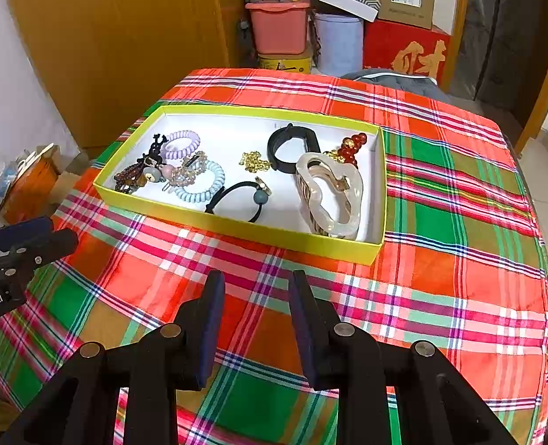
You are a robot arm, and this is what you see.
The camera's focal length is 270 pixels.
* **range to the spot at (77, 130):** 923 millimeters
* **Euclidean distance the spot at (389, 182) to the spot at (280, 304):** 167 millimeters
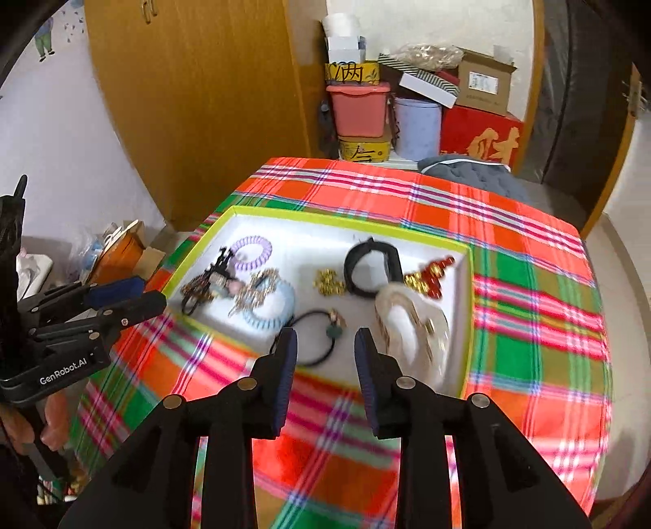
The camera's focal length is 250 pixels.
* **range to the spot at (347, 431):** 159 millimeters
* **Euclidean distance the spot at (293, 149) to the spot at (429, 72):** 589 millimeters
